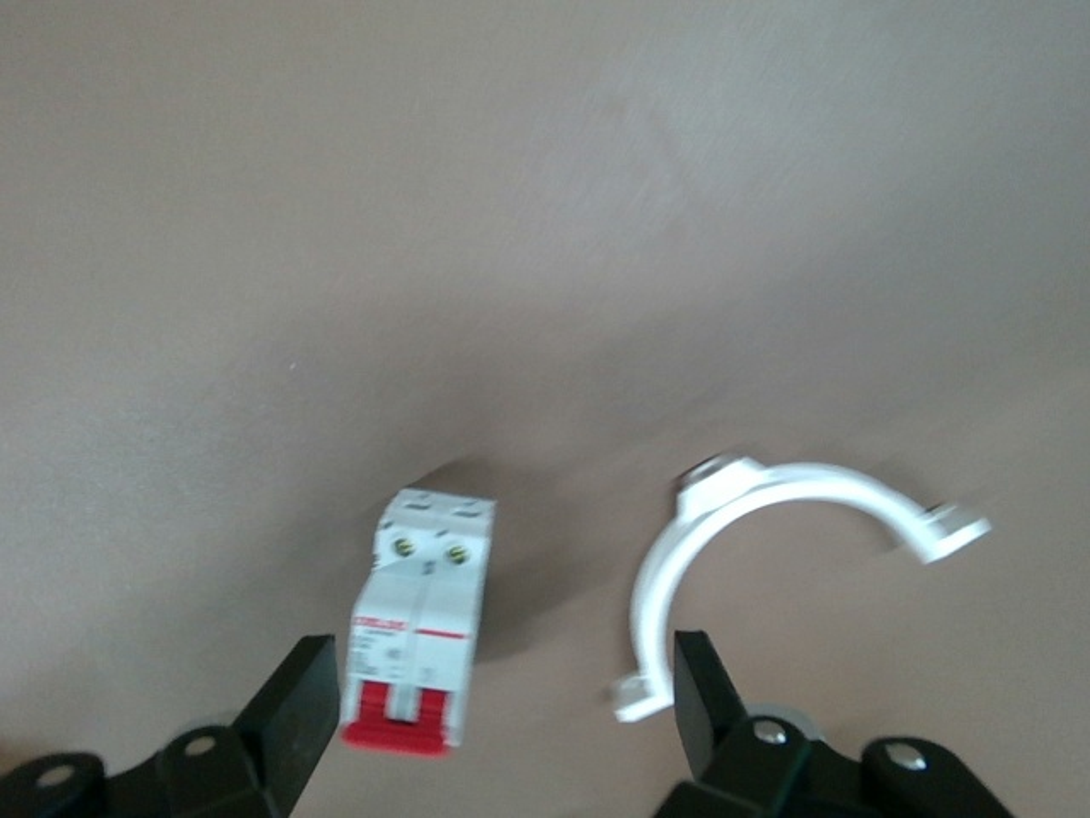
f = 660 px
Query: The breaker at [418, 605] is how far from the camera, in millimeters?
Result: 200 millimeters.
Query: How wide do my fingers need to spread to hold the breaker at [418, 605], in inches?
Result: 1.5 inches.
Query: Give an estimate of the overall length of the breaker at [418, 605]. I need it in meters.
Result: 0.085 meters.
